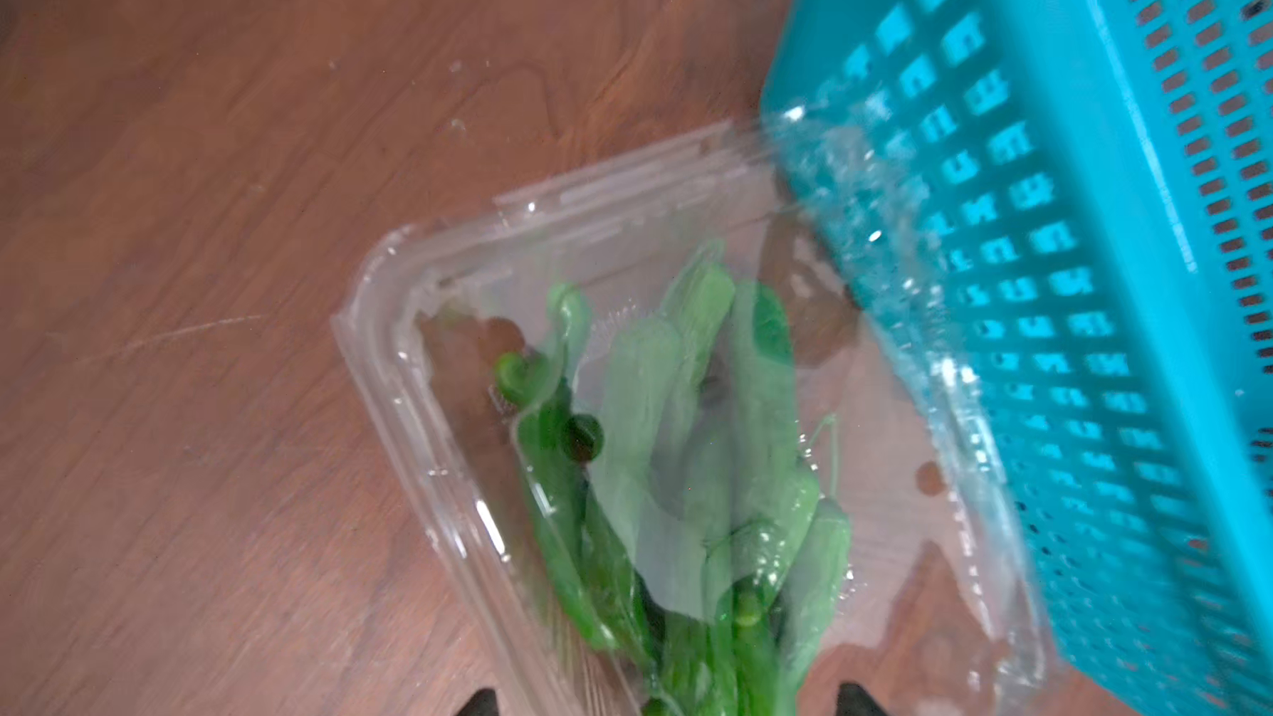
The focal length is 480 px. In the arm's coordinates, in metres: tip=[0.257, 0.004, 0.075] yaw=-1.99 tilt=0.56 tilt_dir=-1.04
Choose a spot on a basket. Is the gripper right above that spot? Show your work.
Basket: at (1108, 358)
Going straight down, the gripper lands at: (608, 584)
Error right in the image ~ 0.102 m
Error up in the image ~ 0.064 m
Image right, in the arm's axes = (cos(yaw), sin(yaw)) = (cos(-1.99), sin(-1.99)) = (-0.407, -0.913)
Image up, in the arm's axes = (-sin(yaw), cos(yaw)) = (0.913, -0.407)
Move = error right * image right + error up * image up = 0.102 * (-0.407, -0.913) + 0.064 * (0.913, -0.407) = (0.017, -0.119) m
Goal = tip + move = (0.257, 0.004) + (0.017, -0.119) = (0.274, -0.115) m
Length of the move = sqrt(0.017**2 + (-0.119)**2) = 0.120 m
Lined up (within 0.02 m)? 0.120 >= 0.02, so no
